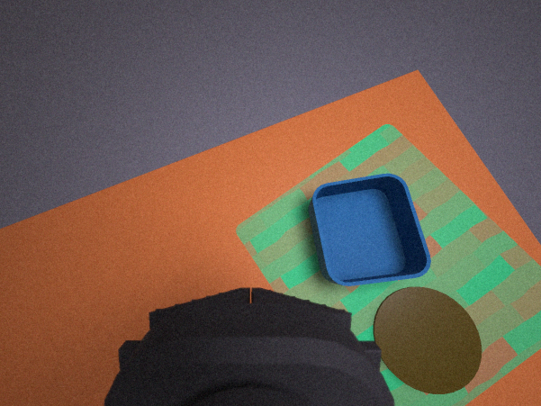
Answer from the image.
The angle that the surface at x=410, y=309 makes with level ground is 0 deg.
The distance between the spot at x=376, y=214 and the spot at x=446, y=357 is 16.2 centimetres.
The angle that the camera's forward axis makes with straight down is 17 deg.
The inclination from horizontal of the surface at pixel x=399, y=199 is 90 deg.
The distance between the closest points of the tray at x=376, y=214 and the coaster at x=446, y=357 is 1.4 centimetres.
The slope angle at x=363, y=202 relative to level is 0 deg.
